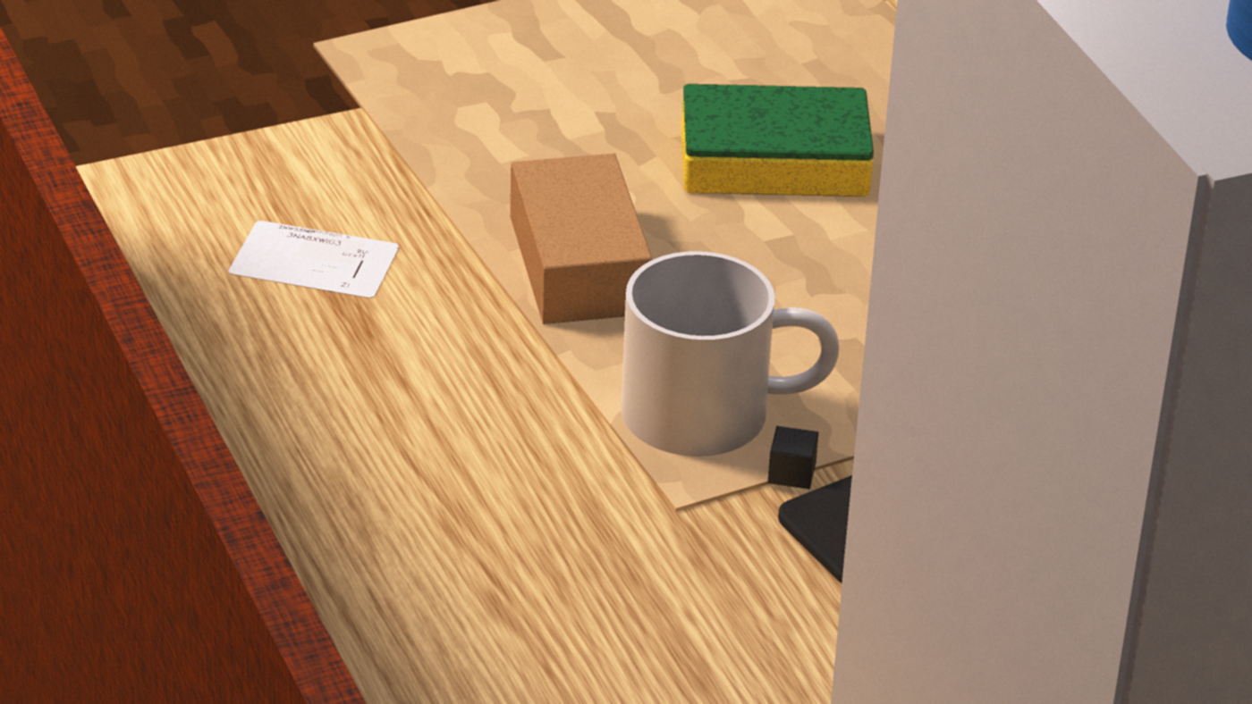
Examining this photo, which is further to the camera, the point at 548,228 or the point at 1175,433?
the point at 548,228

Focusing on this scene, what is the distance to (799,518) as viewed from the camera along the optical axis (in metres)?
1.822

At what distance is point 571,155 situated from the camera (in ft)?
6.865

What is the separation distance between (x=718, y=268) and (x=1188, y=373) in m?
0.644

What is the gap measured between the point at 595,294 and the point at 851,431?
169 millimetres

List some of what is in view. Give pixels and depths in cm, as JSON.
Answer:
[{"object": "box", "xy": [577, 235], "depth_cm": 195.8}, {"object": "block", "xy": [792, 457], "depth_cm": 183.8}]

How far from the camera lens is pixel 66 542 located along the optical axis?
64.81 inches

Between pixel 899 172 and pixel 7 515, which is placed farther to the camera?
pixel 7 515

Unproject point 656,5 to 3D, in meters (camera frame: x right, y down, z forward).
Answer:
(0.020, -0.220, 2.230)

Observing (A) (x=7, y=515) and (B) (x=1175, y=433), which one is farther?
(A) (x=7, y=515)

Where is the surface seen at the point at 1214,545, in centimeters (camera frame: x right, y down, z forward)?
(22.2, 7.3, 132.2)

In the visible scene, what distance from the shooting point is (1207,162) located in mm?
1219

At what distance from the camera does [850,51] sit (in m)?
2.195

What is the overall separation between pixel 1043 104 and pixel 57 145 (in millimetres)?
471

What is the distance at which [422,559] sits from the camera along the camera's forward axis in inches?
70.79

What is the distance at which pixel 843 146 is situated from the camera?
2051mm

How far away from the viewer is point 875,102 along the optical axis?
215.0cm

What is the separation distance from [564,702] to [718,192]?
44.4cm
